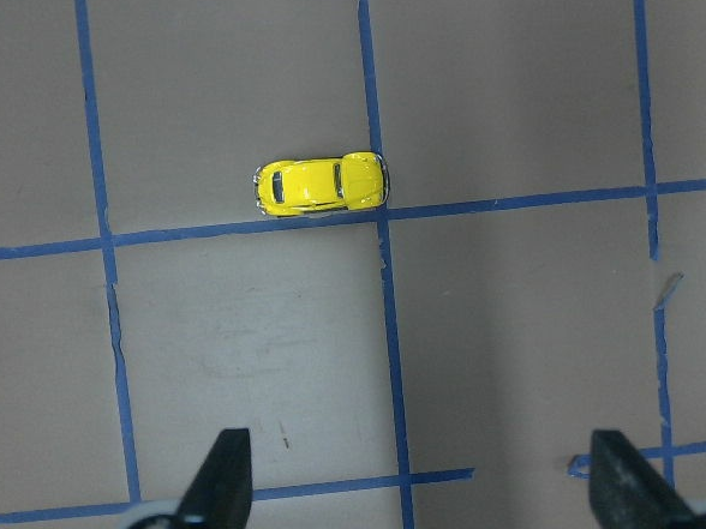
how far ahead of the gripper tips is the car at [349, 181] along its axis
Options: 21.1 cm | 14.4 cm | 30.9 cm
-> 30.9 cm
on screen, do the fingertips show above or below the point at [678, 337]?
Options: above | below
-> below
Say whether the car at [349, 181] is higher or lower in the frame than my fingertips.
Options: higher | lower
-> higher
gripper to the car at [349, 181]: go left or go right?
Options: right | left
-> left
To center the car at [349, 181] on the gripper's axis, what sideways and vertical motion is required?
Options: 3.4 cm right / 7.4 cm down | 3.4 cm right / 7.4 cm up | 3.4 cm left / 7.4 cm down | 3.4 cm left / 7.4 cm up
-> 3.4 cm left / 7.4 cm up
